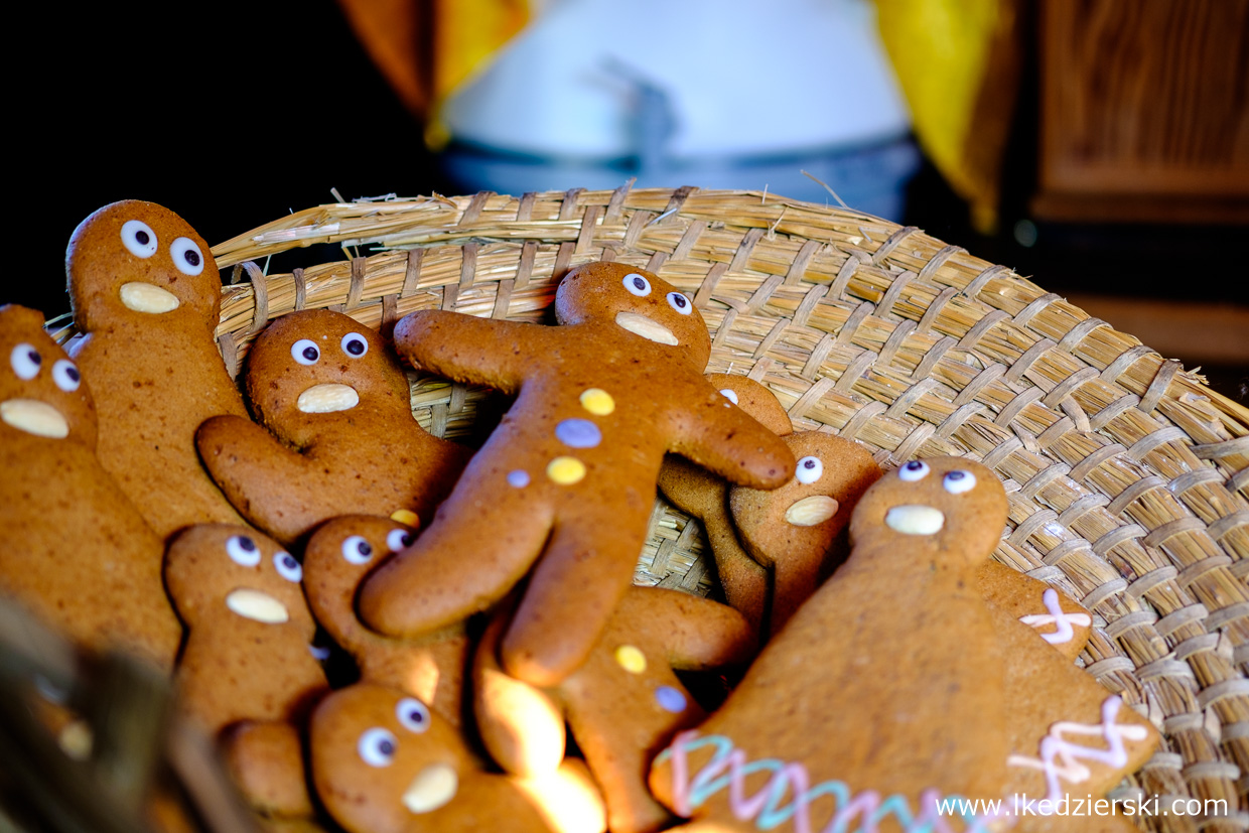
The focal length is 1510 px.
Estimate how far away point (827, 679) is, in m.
0.521
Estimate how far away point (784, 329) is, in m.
0.677
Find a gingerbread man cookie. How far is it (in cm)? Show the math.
Pixel: (566, 461)
Edge pixels: (427, 630), (675, 289)
Size in pixels = √((675 - 427)² + (630 - 289)²) = 422 px
Actual size ≈ 15.5 cm
Depth = focal length · actual size / size in pixels = 1510 · 15.5 / 422 = 55.5 cm
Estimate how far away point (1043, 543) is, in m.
0.622
